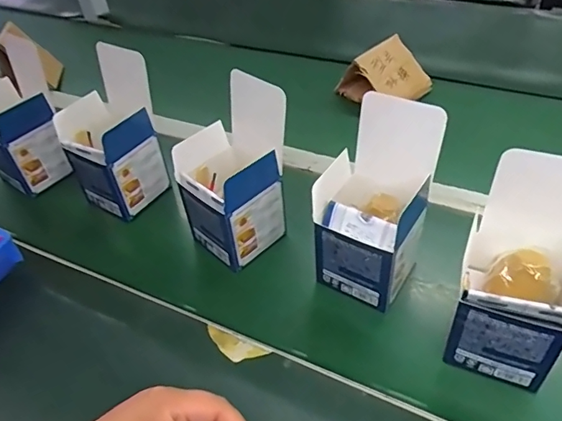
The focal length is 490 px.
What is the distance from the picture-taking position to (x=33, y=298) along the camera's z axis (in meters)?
0.522

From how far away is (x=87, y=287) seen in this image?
20.53 inches

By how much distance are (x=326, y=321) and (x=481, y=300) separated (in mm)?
175

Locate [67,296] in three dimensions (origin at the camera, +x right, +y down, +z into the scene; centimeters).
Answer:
(-23.0, 9.3, 52.2)

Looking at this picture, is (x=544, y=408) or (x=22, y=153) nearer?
(x=544, y=408)

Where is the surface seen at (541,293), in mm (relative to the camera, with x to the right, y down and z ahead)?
(214, 68, 398)

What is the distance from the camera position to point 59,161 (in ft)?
2.069

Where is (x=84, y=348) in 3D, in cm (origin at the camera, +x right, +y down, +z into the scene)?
(-20.5, 14.4, 50.7)

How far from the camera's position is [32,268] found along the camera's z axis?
52.8 centimetres

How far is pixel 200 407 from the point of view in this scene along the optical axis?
0.361m

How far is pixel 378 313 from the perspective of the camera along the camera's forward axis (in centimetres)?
49.0

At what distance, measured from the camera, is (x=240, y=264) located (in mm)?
529

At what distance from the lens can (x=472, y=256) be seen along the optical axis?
44.1 centimetres

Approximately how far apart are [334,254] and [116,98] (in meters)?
0.331

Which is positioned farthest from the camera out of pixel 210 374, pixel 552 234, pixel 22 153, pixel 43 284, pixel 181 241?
pixel 181 241

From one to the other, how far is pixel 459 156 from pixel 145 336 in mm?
556

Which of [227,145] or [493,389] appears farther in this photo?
[227,145]

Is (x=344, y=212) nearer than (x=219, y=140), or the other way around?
(x=344, y=212)

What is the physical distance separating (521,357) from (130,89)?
506 millimetres

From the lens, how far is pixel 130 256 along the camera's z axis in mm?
766

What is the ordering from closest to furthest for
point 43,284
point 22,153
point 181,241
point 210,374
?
point 210,374 → point 43,284 → point 22,153 → point 181,241

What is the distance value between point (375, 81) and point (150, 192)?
373 millimetres

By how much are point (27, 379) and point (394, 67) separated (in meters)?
0.638
